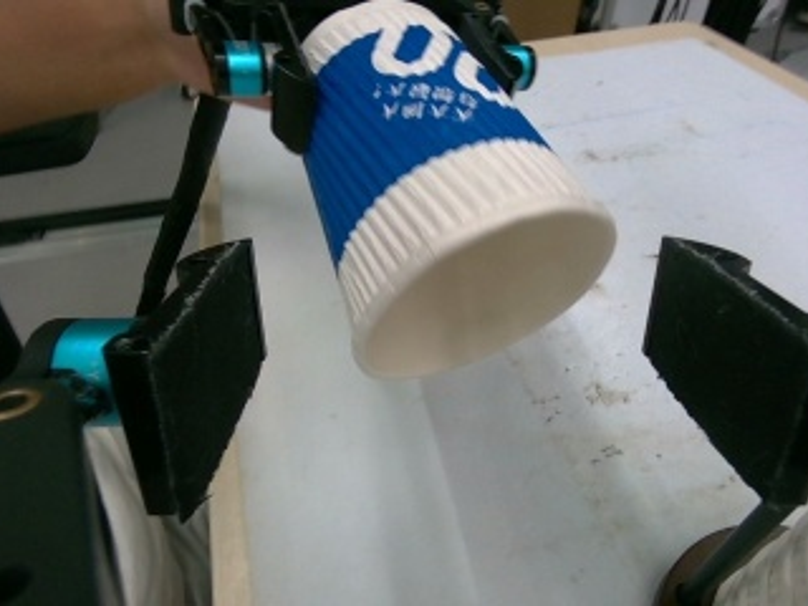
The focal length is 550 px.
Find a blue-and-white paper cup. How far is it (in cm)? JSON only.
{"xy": [473, 233], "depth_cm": 11.3}
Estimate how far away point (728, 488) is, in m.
0.234
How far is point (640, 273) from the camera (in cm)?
32.8
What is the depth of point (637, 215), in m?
0.368
